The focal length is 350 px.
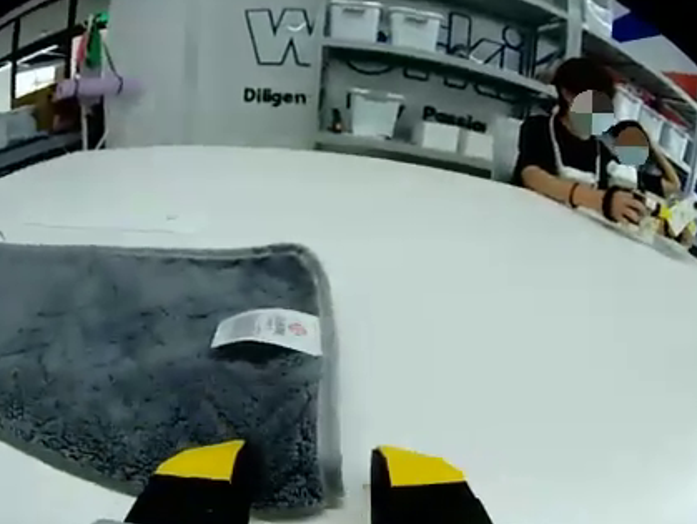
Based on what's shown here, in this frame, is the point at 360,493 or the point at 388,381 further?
the point at 388,381

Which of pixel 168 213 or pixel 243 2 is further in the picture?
pixel 243 2

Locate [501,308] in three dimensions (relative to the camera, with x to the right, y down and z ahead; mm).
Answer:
(119, 34, 252)

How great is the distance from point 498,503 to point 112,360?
182mm

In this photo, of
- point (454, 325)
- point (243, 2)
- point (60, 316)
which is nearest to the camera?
point (60, 316)

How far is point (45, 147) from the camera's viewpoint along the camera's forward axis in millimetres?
1662

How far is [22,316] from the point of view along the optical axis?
5.62 inches

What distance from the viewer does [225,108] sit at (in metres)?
2.30

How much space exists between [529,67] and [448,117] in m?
0.83

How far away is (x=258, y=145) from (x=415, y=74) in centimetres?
125.7

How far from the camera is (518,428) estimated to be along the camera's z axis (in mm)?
145

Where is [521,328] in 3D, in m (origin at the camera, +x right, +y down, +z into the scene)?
(0.126, 0.045, 0.230)

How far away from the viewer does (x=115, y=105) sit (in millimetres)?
2056

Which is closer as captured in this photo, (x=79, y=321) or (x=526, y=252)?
(x=79, y=321)

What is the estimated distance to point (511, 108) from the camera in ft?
7.55

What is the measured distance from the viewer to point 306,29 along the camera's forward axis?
6.886 feet

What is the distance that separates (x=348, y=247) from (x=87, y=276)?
217mm

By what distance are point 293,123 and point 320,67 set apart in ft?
2.38

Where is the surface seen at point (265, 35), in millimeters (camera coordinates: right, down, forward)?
(-535, -1644, 2103)

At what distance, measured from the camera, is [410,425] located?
0.14 metres

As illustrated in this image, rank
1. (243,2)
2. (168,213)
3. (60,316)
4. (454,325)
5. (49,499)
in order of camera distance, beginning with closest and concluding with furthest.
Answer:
(49,499) → (60,316) → (454,325) → (168,213) → (243,2)

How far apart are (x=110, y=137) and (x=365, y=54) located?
200.5 cm

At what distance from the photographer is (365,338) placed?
0.20 m
